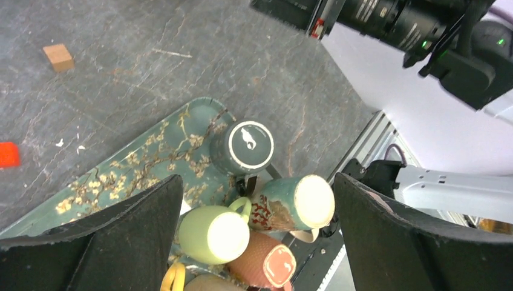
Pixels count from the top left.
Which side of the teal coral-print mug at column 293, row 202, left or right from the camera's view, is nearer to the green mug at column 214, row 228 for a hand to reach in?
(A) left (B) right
(A)
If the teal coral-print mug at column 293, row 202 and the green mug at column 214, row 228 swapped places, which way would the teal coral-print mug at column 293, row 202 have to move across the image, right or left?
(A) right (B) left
(B)
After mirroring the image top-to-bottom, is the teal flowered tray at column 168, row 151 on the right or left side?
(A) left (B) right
(A)
